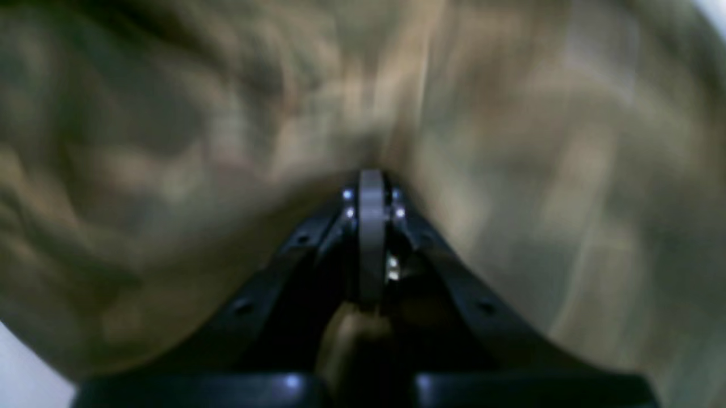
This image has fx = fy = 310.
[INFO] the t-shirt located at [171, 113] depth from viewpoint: 13.6 centimeters
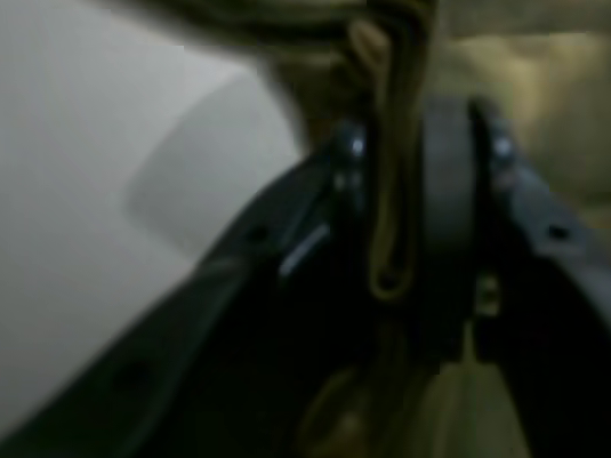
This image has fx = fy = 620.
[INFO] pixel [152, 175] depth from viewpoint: 22.3 centimeters
